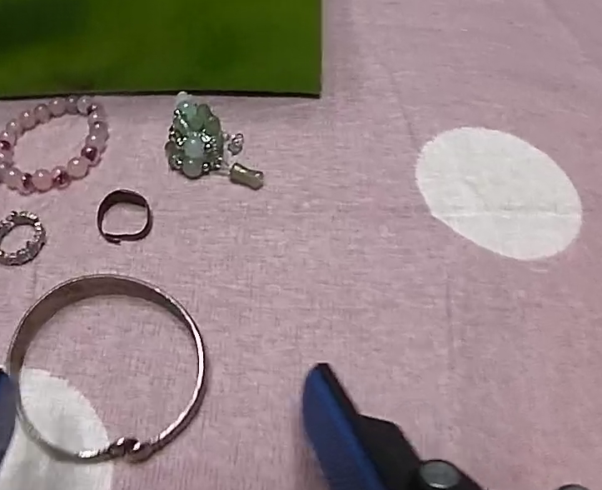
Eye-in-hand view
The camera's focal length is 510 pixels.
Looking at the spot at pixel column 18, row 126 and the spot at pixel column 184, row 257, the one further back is the spot at pixel column 18, row 126.
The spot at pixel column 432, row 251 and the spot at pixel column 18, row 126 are 18.5 cm apart.
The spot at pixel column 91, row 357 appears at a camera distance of 14.3 cm.
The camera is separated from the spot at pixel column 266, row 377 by 14.3 cm.
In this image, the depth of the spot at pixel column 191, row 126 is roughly 19.4 cm.
